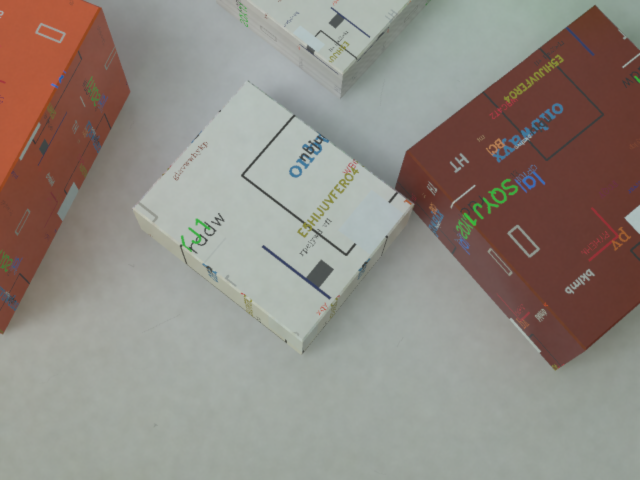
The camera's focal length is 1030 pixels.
Prompt: What distance is the box seen at (273, 215) from the camera at? A rough figure will do.
Response: Somewhere near 413 millimetres.

Prompt: What distance is the surface at (74, 135) from the camera at? A rough figure will do.
Response: Somewhere near 412 millimetres.

Prompt: What distance is the surface at (208, 458) from the camera at? A rough figure will do.
Response: Somewhere near 414 millimetres.

